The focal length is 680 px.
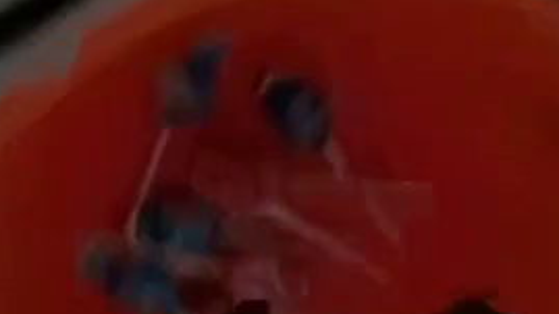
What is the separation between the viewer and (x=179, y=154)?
24.1 centimetres

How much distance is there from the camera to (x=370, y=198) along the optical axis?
25.5 centimetres

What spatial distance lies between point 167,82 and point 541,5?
13.1 centimetres

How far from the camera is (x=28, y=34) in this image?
9.50 inches

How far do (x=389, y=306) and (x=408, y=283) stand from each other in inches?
0.53

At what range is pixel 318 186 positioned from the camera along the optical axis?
0.829ft

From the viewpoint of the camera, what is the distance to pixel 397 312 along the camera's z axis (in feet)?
0.881

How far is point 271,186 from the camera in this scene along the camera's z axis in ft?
0.818

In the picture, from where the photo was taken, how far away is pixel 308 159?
24.9 centimetres

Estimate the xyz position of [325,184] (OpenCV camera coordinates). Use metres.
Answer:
(0.017, 0.010, 0.253)

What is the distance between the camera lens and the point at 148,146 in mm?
236

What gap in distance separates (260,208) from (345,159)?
37 millimetres

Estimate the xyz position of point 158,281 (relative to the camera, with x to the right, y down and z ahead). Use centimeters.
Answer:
(-4.4, 4.6, 24.7)

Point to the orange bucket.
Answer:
[528,142]
